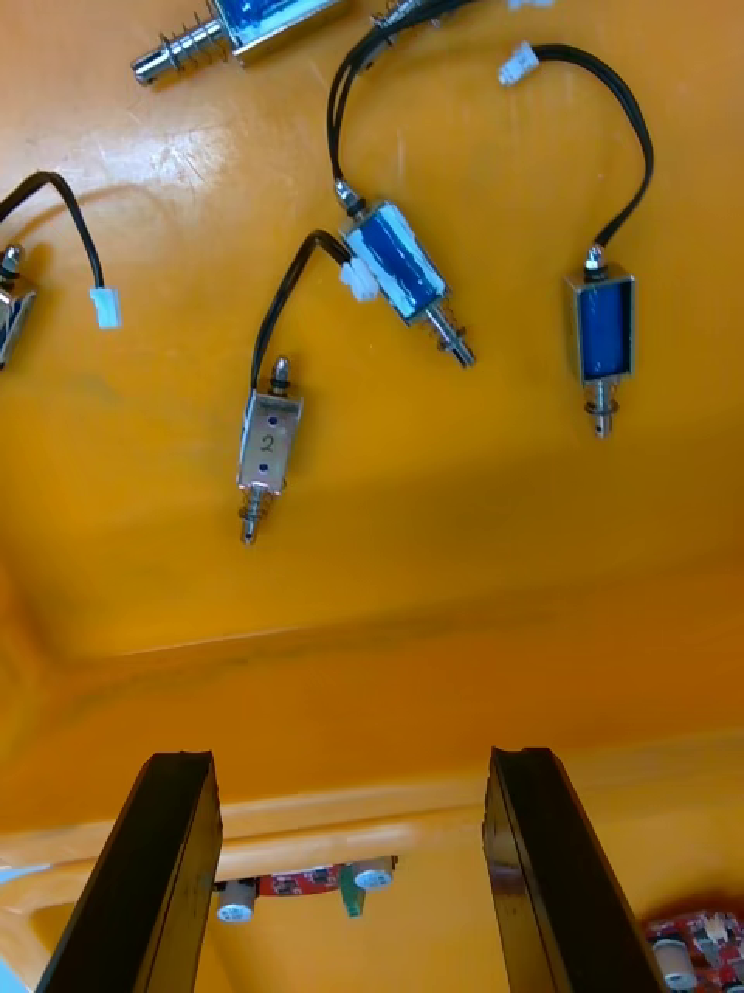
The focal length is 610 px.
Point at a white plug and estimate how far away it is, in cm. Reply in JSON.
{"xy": [357, 276], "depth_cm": 16.3}
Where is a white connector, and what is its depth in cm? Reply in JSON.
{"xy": [523, 59], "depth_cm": 14.3}
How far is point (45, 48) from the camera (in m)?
0.145
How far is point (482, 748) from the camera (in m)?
0.169
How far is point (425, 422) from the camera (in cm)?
19.0
